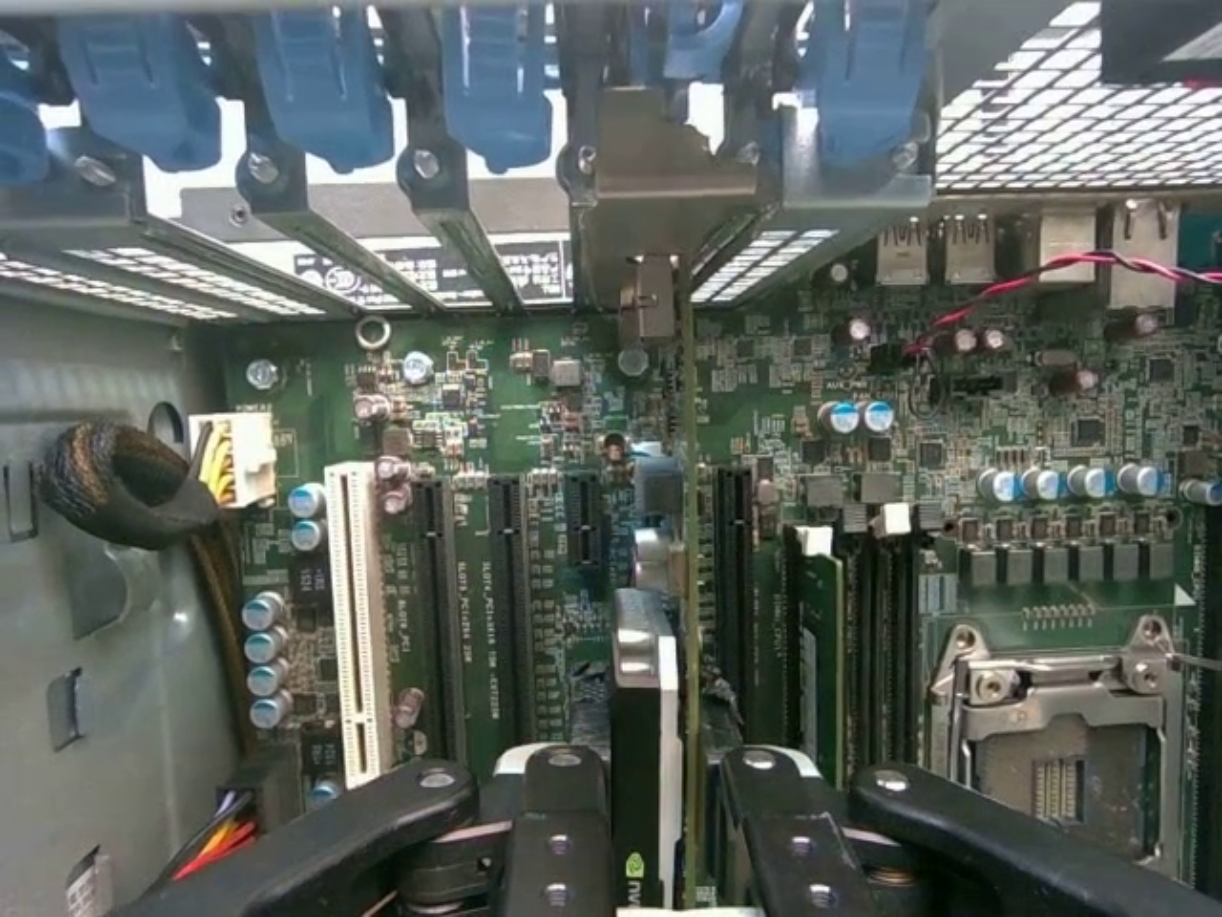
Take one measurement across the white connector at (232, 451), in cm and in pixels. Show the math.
True size ≈ 2.3 cm
Opposite edges: (231, 413), (235, 507)
Size in the image = √((235 - 231)² + (507 - 413)²) = 94 px
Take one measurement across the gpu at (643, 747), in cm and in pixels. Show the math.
True size ≈ 1.2 cm
Opposite edges: (611, 747), (682, 747)
Size in the image = 682 - 611 = 71 px
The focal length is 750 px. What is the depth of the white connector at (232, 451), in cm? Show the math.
Distance from the camera = focal length · true size / size in the image = 750 · 2.3 / 94 = 18.4 cm
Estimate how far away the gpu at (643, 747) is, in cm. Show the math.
Distance from the camera = focal length · true size / size in the image = 750 · 1.2 / 71 = 12.7 cm
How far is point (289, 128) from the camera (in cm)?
8.2
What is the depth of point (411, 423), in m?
0.204
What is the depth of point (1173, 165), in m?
0.154
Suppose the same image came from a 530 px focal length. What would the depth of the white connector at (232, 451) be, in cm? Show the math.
Distance from the camera = focal length · true size / size in the image = 530 · 2.3 / 94 = 13.0 cm
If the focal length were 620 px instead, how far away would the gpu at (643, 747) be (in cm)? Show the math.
Distance from the camera = focal length · true size / size in the image = 620 · 1.2 / 71 = 10.5 cm
